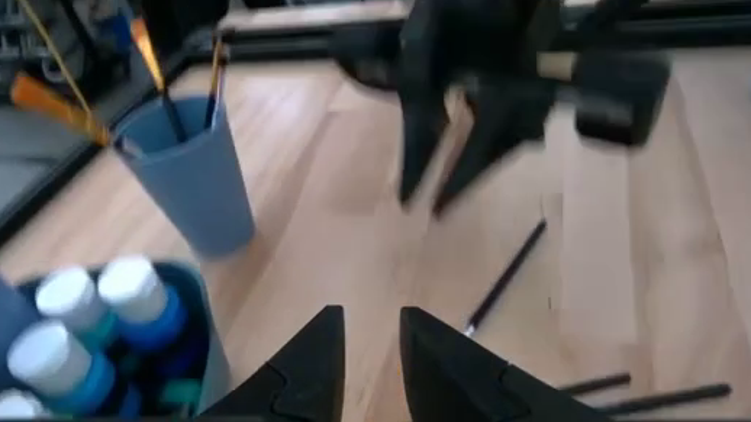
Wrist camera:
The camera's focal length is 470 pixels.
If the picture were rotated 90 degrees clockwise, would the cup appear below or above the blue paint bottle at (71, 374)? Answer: below
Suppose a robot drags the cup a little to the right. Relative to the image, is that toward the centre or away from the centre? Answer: toward the centre
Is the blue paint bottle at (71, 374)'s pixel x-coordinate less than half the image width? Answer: yes
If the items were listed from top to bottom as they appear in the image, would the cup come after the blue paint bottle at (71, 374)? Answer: no
